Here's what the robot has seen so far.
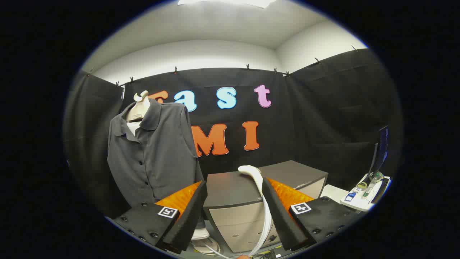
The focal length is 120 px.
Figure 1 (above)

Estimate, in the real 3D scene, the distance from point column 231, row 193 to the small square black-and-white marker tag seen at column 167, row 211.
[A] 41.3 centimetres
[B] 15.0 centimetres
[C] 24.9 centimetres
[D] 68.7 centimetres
A
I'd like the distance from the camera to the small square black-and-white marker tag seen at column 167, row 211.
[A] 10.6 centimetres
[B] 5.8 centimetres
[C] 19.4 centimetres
B
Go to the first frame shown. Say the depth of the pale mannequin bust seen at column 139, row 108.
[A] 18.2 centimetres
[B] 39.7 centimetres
B
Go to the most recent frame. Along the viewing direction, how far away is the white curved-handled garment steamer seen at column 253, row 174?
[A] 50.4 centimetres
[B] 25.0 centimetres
A
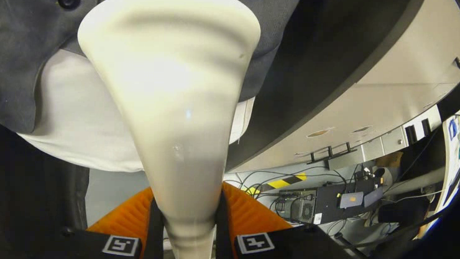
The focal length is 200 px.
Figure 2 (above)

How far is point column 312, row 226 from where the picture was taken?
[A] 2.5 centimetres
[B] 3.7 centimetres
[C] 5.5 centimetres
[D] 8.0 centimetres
D
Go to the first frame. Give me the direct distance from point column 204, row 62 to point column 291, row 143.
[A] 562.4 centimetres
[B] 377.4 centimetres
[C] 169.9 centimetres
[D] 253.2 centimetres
C
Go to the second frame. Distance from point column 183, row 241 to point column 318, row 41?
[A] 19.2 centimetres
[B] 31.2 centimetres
A
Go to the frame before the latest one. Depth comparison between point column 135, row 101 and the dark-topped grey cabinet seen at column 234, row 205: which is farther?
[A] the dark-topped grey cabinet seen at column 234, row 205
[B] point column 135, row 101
B
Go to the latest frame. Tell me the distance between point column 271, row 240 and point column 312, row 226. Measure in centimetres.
2.2 centimetres.
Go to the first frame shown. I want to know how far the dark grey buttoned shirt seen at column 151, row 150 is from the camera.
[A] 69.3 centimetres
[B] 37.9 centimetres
B
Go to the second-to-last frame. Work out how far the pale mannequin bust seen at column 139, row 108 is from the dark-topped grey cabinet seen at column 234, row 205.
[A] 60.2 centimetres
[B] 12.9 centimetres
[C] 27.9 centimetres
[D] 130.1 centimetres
A
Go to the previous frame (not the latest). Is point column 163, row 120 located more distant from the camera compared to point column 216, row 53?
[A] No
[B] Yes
A
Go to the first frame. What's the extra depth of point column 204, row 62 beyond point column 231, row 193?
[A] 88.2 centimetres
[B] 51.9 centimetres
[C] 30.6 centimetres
A
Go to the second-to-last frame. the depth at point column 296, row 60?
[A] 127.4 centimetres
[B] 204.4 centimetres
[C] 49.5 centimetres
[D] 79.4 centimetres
A
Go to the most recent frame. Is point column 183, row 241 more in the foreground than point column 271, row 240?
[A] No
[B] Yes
A
